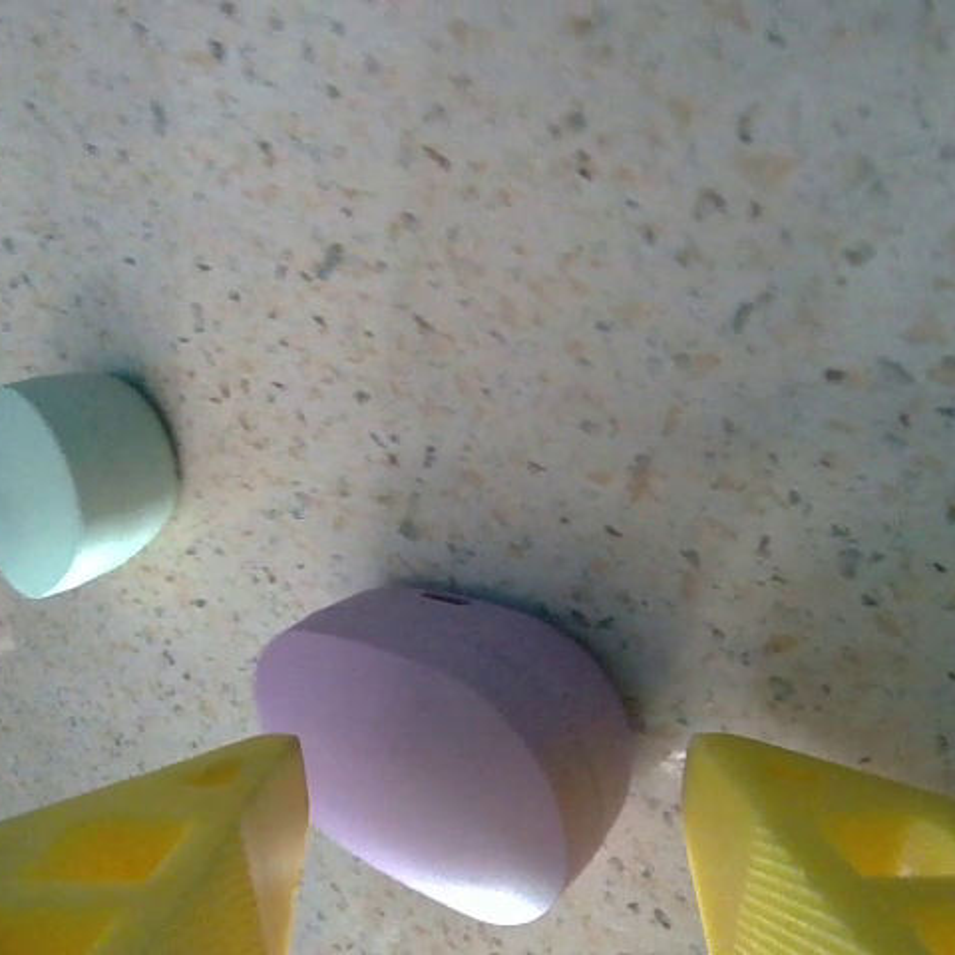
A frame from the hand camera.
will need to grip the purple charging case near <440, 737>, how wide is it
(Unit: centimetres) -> about 5.7 centimetres
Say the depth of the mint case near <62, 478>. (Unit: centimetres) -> about 14.5 centimetres
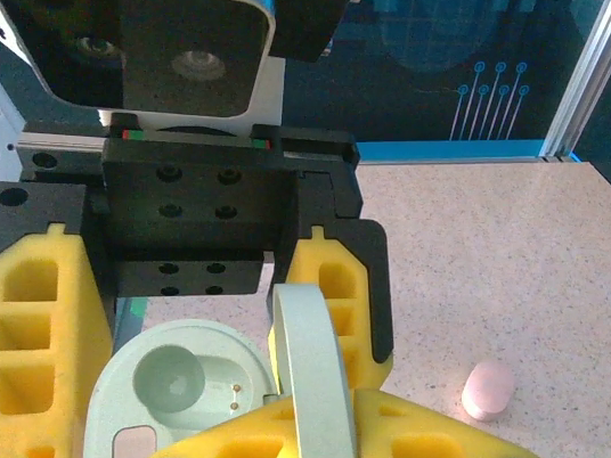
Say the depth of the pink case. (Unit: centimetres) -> about 42.2 centimetres
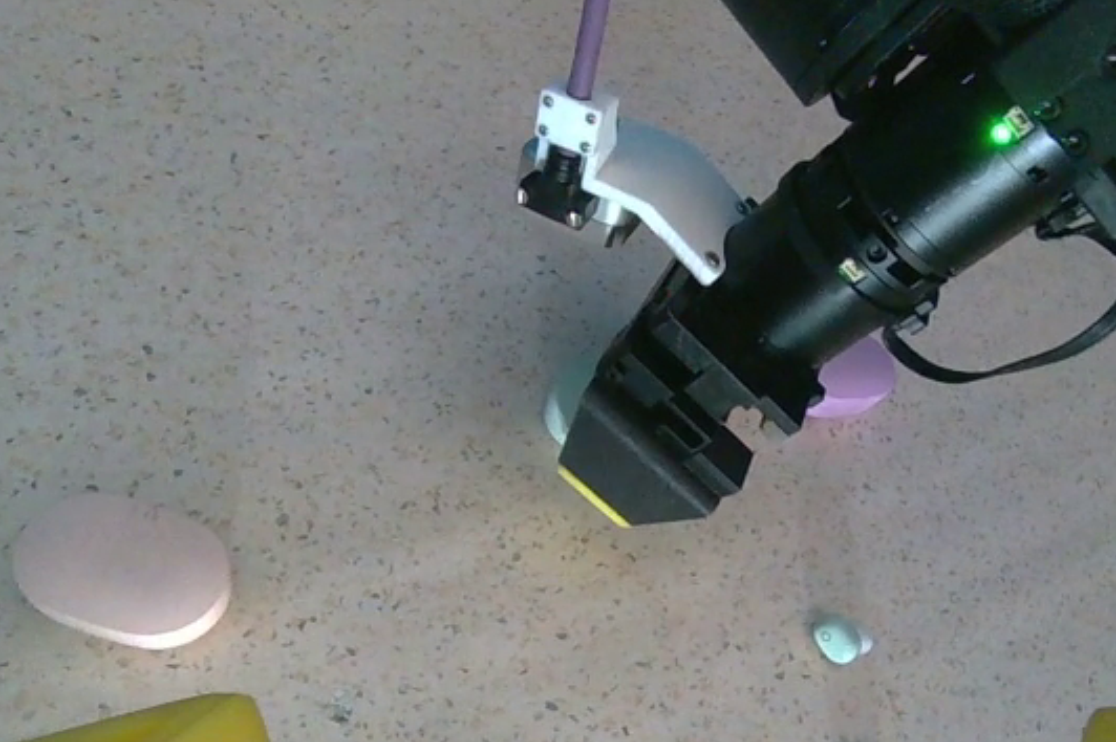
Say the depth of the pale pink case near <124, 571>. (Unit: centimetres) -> about 24.5 centimetres
